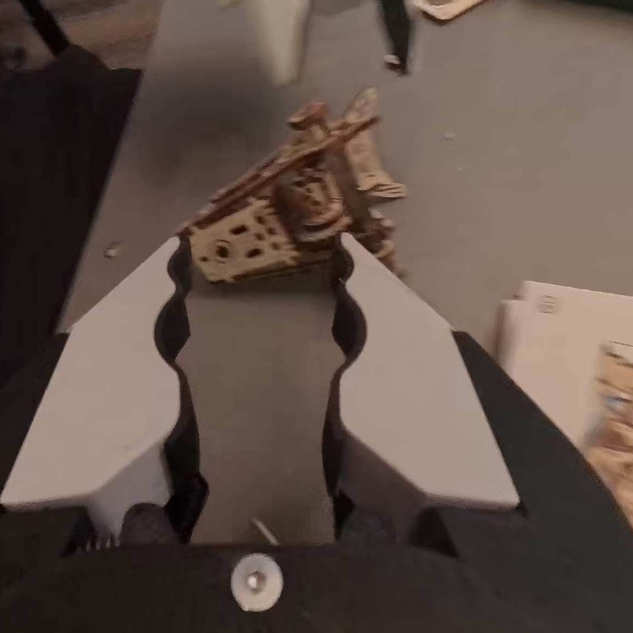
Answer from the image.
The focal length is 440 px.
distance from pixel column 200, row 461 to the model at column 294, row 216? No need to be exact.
about 0.11 meters

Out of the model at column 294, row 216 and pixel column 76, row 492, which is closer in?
pixel column 76, row 492

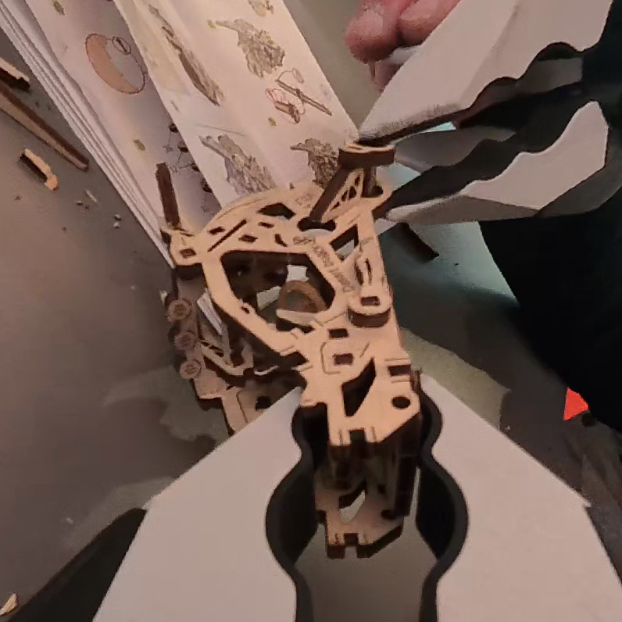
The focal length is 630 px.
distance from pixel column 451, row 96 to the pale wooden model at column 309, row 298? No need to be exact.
about 0.07 meters

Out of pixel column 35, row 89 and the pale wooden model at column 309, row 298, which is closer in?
the pale wooden model at column 309, row 298

